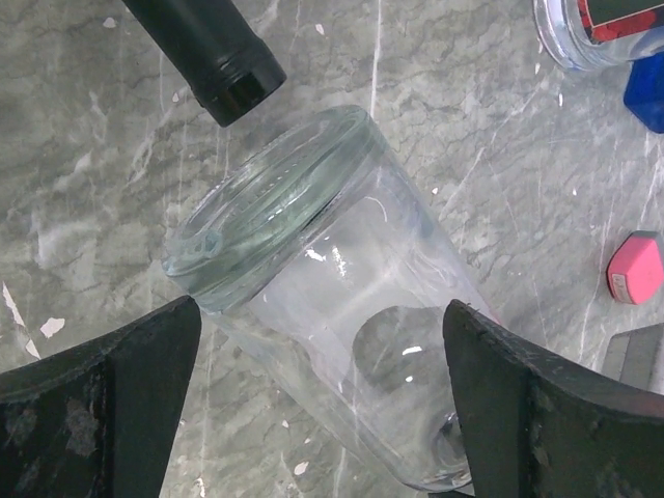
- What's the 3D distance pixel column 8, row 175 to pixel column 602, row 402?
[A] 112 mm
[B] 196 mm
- B
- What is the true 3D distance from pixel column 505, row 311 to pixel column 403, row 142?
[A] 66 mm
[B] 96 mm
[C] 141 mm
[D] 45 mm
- C
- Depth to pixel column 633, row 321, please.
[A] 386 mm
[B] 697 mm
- A
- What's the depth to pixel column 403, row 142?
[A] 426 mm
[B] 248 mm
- B
